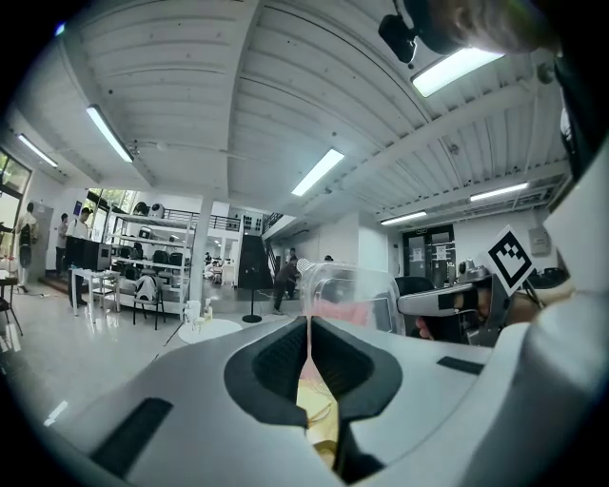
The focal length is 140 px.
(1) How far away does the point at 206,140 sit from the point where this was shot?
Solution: Its depth is about 158.6 centimeters.
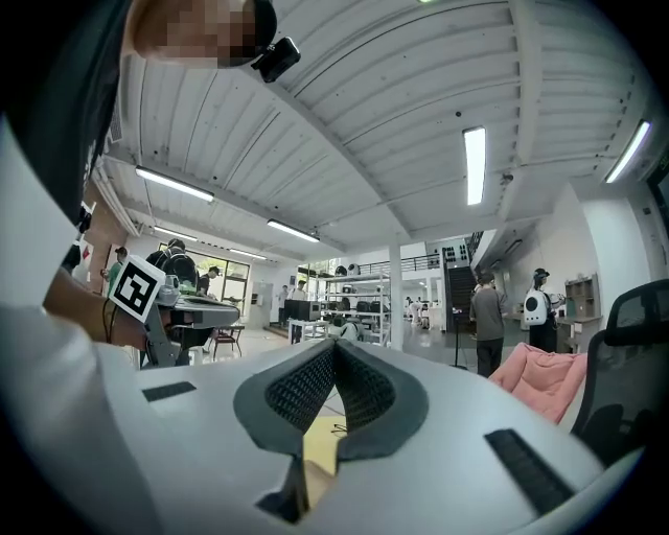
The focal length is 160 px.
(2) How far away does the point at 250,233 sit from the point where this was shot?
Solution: Its depth is about 411.8 centimeters.
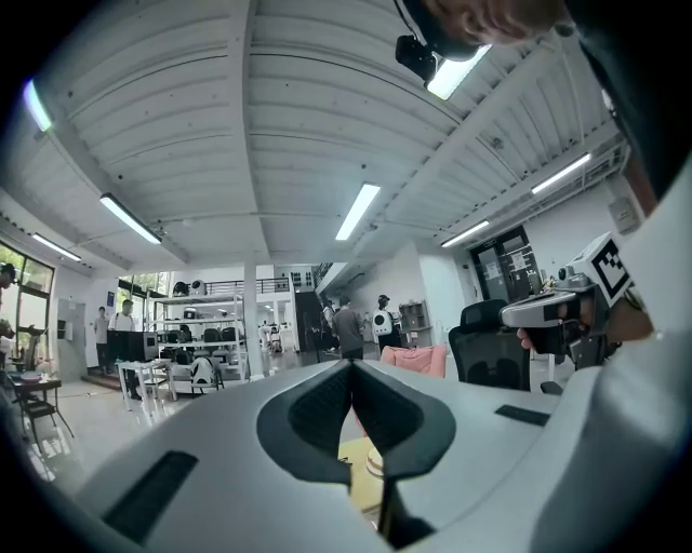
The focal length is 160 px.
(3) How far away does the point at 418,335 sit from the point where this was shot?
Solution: Its depth is about 340.7 centimeters.
